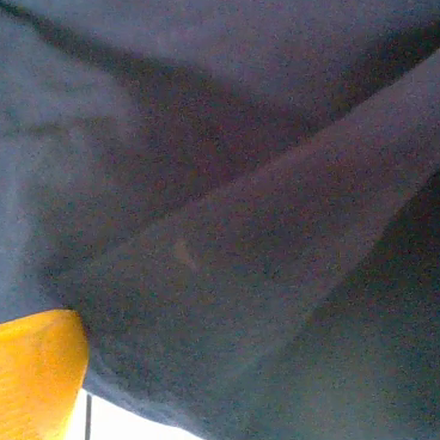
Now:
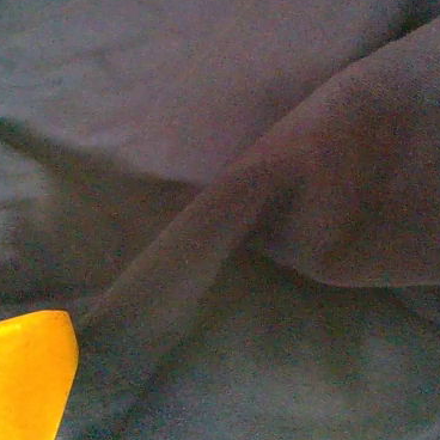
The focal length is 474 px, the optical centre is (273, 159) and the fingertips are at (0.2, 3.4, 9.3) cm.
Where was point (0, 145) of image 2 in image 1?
[58, 52]
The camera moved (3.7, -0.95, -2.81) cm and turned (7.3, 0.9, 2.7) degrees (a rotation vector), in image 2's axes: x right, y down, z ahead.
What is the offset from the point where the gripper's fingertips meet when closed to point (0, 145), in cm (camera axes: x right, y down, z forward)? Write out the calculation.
Match in image 1: (58, 52)
Lens distortion: small
With the camera's turn undone = (58, 52) rotated by (-7.3, -0.9, -2.7) degrees = (50, 124)
Shift in x = 50 - 0 = 50 px
Pixels from centre = 50 - 273 = -223 px
Depth = (focal length * move right - pixels from centre * move ahead) / shift = (474 * 3.7 - (-223) * (-2.81)) / 50 = (1753.8 - 626.63) / 50 = 1127.17 / 50 = 22.5 cm
Right of the camera = (x - centre x) * depth / focal length = (0 - 273) * 22.5 / 474 = -13.0 cm
Down from the camera = (y - centre y) * depth / focal length = (145 - 159) * 22.5 / 474 = -0.7 cm
Offset = (right, down, depth) - fingertips = (-13.0, -0.7, 22.5) - (0.2, 3.4, 9.3) = (-13.2, -4.1, 13.2) cm
Between the fingers? no
